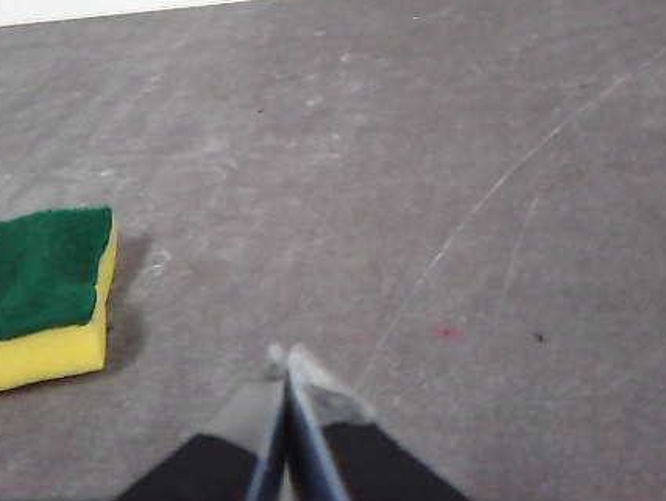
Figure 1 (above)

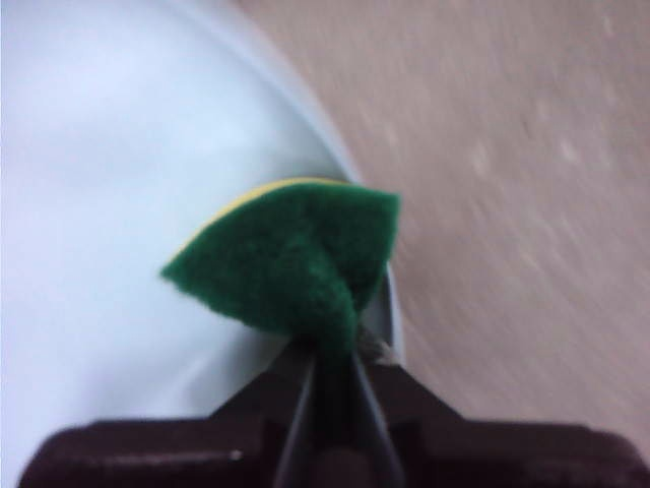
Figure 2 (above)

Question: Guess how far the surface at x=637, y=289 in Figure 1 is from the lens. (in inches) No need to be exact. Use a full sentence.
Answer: The distance between the lens and the surface at x=637, y=289 in Figure 1 is 12 inches.

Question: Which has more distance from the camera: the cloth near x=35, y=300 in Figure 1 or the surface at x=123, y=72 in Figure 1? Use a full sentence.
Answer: Of the surface at x=123, y=72 in Figure 1 and the cloth near x=35, y=300 in Figure 1, the one farther from the camera is the surface at x=123, y=72 in Figure 1.

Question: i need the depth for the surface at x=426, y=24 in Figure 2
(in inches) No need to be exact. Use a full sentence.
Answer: The distance from the camera to the surface at x=426, y=24 in Figure 2 is 14 inches.

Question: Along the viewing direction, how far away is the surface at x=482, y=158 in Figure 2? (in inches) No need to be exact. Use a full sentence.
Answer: The surface at x=482, y=158 in Figure 2 sits 14 inches from the camera.

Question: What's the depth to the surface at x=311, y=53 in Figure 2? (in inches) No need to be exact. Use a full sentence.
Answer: The surface at x=311, y=53 in Figure 2 is at a depth of 13 inches.

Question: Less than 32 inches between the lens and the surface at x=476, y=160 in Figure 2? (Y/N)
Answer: Y

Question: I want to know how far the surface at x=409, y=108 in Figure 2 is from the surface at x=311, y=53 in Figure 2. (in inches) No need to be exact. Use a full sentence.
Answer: The surface at x=409, y=108 in Figure 2 and the surface at x=311, y=53 in Figure 2 are 3 inches apart.

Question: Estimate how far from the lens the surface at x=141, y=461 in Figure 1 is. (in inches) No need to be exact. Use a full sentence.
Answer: The distance between the lens and the surface at x=141, y=461 in Figure 1 is 11 inches.

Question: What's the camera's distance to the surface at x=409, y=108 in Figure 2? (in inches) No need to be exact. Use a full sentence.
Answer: The z-distance from the camera to the surface at x=409, y=108 in Figure 2 is 14 inches.

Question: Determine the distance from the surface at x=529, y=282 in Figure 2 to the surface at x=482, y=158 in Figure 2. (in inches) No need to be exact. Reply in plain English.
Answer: Straight-line distance, the surface at x=529, y=282 in Figure 2 to the surface at x=482, y=158 in Figure 2: 4 inches.

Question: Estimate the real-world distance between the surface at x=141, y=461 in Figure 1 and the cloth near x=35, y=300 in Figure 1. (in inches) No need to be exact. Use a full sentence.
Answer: The surface at x=141, y=461 in Figure 1 and the cloth near x=35, y=300 in Figure 1 sit about 3 inches from each other.

